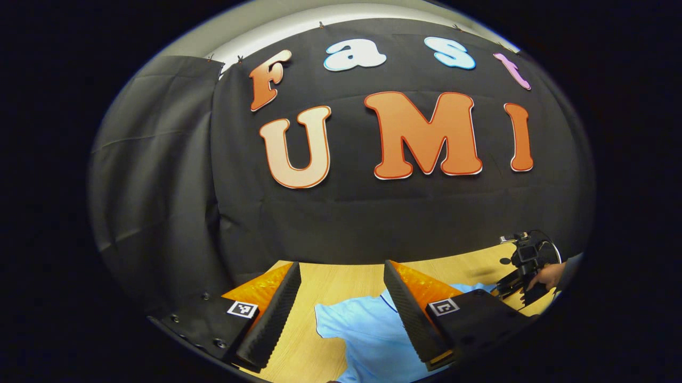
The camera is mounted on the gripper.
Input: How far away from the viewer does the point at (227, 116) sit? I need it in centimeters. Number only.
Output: 62.6
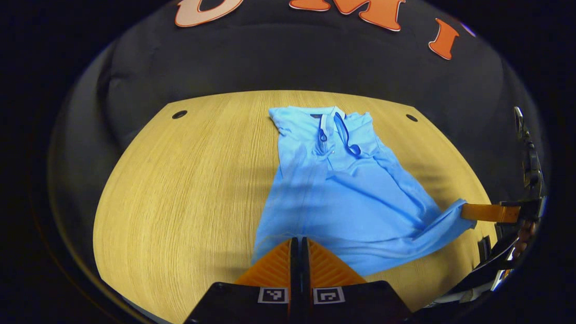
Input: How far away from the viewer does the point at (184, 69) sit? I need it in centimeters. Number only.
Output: 42.3
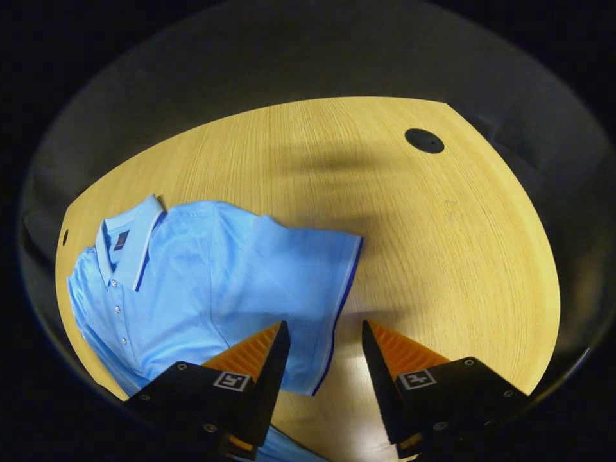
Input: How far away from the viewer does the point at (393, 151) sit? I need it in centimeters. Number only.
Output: 20.0
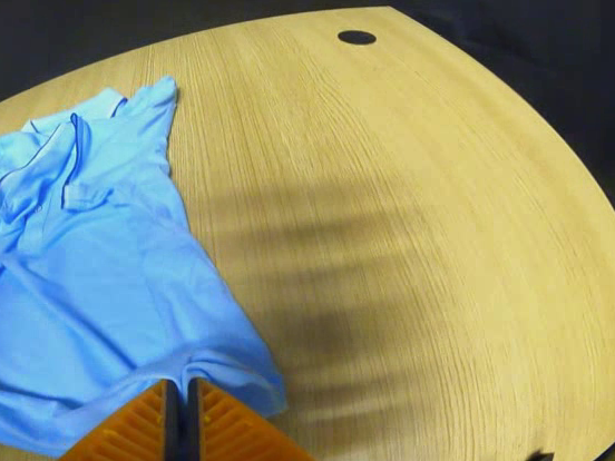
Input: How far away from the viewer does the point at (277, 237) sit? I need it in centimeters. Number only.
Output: 25.3
